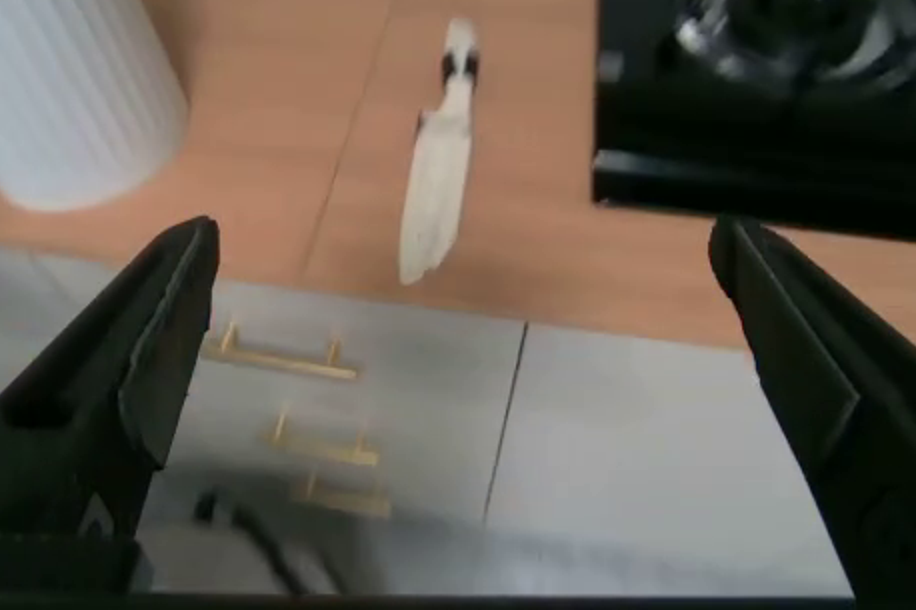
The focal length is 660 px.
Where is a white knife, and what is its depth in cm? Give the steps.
Location: (445, 137)
Endpoints: (415, 148), (468, 156)
Apparent size = sqrt((468 - 415)^2 + (156 - 148)^2) = 54 px
Physical size ≈ 4.0 cm
Depth = focal length * physical size / apparent size = 660 * 4.0 / 54 = 48.9 cm
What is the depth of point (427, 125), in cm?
49.6
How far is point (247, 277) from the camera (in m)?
0.453
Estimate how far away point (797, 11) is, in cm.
55.2
